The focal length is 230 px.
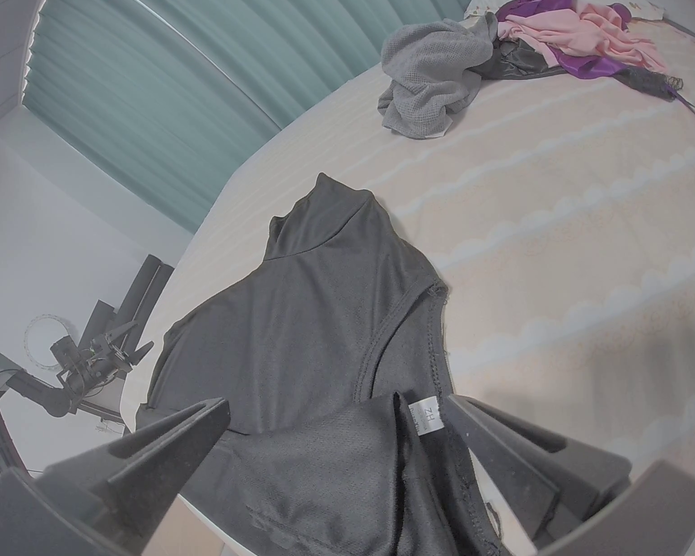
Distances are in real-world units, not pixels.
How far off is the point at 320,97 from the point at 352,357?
1.590m

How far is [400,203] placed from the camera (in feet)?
0.775

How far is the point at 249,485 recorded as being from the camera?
0.136 metres

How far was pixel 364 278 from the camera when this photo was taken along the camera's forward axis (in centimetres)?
20.2

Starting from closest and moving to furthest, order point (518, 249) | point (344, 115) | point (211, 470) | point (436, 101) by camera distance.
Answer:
point (518, 249) → point (211, 470) → point (436, 101) → point (344, 115)

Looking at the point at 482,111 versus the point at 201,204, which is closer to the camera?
the point at 482,111

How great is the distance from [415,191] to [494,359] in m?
0.177

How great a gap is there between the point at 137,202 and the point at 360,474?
275.3cm

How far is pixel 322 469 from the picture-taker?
4.85 inches

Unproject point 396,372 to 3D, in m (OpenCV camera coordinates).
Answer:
(0.032, 0.061, 0.145)

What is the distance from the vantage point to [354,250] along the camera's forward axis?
0.757 feet

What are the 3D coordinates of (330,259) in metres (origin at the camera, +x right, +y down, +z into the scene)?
(-0.017, -0.019, 0.245)

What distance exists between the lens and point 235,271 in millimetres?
410

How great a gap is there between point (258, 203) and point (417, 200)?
18.38 inches

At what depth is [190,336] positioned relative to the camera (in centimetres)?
38.7

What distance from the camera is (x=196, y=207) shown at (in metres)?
2.076

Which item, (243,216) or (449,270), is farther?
(243,216)

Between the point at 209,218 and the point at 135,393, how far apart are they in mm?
812

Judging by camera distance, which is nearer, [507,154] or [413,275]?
[413,275]

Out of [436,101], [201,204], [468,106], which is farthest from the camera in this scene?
[201,204]

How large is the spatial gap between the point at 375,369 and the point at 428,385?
0.038 m

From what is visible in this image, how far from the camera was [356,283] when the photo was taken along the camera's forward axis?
0.675 feet

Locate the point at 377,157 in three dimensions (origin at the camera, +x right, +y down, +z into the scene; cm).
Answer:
(4.4, -17.2, 31.7)
